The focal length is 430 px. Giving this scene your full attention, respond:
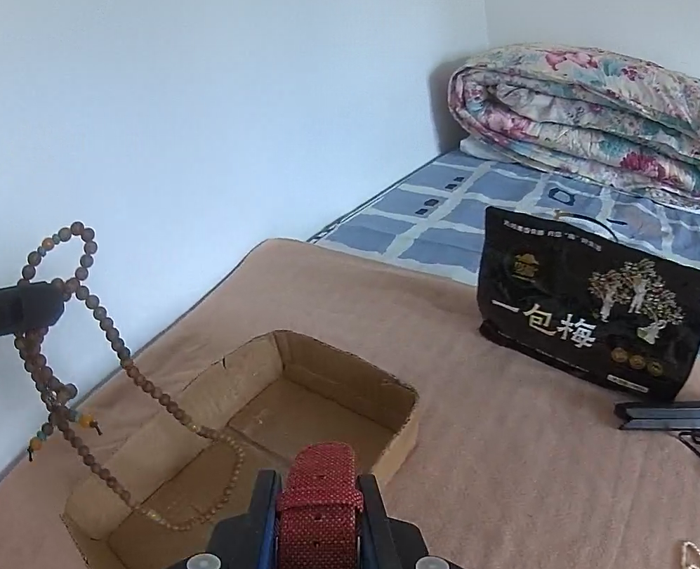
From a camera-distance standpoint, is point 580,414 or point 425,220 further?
point 425,220

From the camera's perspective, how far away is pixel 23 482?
32.3cm

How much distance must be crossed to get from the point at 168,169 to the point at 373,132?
0.468 m

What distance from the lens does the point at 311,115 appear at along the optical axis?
681mm

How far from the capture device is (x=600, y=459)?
0.313m

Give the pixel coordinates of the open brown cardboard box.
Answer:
(380, 437)

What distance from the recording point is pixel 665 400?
0.331 metres

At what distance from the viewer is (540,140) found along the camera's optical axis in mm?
920

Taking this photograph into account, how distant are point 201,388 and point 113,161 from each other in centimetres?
28.1

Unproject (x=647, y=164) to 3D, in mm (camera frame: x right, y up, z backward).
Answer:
(683, 313, -801)

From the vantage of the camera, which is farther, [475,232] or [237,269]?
[475,232]

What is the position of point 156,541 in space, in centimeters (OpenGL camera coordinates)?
(-15.3, -19.9, -27.2)

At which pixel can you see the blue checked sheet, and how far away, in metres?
(517, 199), 0.810 metres

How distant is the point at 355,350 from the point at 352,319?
53mm

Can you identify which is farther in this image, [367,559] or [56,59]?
[56,59]

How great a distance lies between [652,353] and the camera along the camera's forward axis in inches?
12.82

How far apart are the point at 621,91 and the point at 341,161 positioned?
0.637 m

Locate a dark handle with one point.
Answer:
(690, 416)

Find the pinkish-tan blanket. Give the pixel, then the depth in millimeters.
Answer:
[517, 466], 320 millimeters

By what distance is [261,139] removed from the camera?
0.605 m

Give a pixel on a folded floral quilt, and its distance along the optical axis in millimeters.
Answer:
(588, 118), 842 millimeters

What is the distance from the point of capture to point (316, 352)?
384 millimetres
